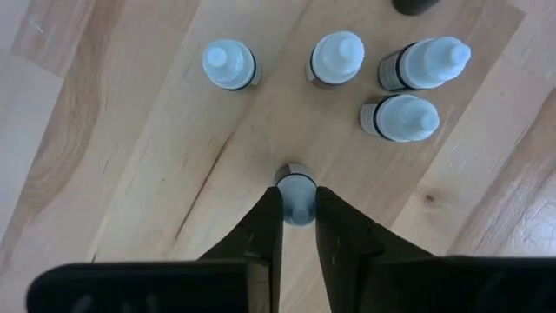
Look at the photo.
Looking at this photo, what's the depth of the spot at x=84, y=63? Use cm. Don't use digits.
thirteen centimetres
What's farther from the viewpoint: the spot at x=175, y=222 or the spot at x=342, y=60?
the spot at x=175, y=222
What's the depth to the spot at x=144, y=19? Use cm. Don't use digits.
thirteen centimetres
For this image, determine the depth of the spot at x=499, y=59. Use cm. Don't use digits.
thirteen centimetres
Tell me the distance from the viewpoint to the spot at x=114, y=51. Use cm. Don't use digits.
thirteen centimetres
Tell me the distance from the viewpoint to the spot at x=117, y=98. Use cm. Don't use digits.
fourteen centimetres
